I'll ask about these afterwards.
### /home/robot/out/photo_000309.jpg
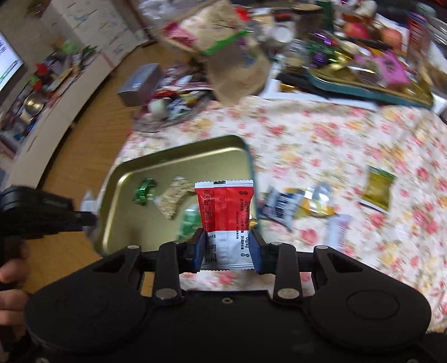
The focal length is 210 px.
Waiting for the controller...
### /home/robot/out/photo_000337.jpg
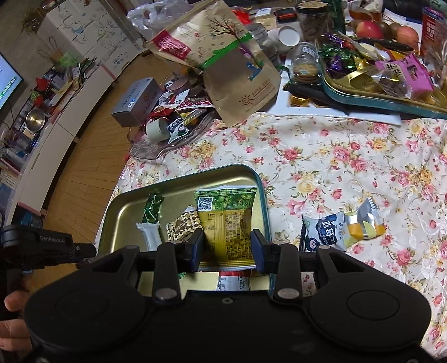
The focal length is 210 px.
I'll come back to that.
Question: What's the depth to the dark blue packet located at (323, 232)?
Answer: 8.9 inches

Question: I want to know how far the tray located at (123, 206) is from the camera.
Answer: 15.7 inches

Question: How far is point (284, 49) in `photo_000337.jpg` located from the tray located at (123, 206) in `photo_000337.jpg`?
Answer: 19.3 inches

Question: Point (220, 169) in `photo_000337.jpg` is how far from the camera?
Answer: 12.6 inches

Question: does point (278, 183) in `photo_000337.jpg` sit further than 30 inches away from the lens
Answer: No

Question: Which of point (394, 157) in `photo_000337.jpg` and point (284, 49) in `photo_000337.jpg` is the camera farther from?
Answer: Point (284, 49) in `photo_000337.jpg`

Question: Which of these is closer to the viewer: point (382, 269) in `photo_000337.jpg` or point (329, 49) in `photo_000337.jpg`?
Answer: Point (382, 269) in `photo_000337.jpg`

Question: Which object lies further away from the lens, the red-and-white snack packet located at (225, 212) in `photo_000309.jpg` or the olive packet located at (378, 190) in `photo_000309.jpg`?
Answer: The olive packet

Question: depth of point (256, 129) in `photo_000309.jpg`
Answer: 15.1 inches

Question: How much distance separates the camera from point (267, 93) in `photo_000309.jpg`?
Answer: 15.9 inches

